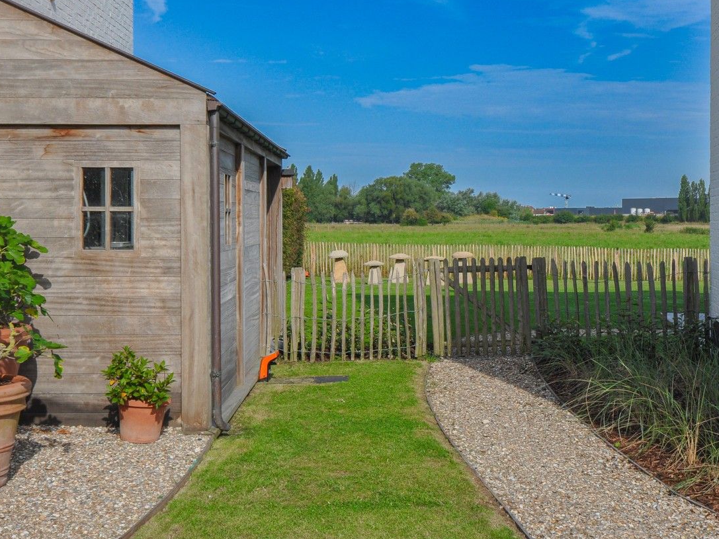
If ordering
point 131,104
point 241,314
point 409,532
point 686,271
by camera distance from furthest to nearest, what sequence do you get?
point 686,271, point 241,314, point 131,104, point 409,532

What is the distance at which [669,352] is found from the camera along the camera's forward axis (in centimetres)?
892

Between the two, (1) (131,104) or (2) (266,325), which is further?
(2) (266,325)

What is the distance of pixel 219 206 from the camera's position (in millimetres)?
7701

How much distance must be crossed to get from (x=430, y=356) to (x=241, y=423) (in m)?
4.54

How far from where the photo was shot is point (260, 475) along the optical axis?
6240 mm

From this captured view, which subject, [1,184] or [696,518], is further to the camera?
[1,184]

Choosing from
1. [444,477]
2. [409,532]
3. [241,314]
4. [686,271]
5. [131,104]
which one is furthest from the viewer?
[686,271]

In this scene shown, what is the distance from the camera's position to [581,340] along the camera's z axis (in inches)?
409

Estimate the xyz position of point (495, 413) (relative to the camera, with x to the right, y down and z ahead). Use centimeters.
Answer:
(139, 148, 823)

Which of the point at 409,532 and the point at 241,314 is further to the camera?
the point at 241,314

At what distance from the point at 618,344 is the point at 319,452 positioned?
4098mm

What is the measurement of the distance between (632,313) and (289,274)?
37.9 feet

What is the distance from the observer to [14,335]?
624 cm

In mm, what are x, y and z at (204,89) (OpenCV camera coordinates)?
(-1367, -1587, 7312)

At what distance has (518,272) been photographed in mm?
11890

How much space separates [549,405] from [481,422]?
3.28ft

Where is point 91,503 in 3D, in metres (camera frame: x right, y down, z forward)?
(-1.82, 1.60, 5.61)

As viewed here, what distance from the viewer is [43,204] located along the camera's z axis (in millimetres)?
7532

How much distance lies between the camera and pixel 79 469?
6381mm

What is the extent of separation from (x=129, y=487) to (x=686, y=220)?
228 ft

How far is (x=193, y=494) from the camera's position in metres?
5.83

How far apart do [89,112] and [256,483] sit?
12.0ft
